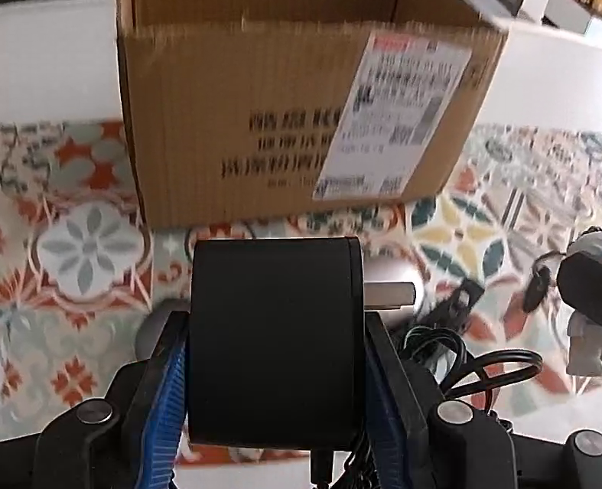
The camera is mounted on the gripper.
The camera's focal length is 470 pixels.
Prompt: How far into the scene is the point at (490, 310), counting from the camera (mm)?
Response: Roughly 322 millimeters

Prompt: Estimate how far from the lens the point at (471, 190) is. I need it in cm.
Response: Roughly 39.7 centimeters

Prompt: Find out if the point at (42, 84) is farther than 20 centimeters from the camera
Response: Yes

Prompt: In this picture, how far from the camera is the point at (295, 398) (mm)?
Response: Roughly 103 millimeters

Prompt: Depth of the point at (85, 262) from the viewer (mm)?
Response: Roughly 298 millimeters

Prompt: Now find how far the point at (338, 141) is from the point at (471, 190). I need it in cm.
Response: Roughly 16.7 centimeters

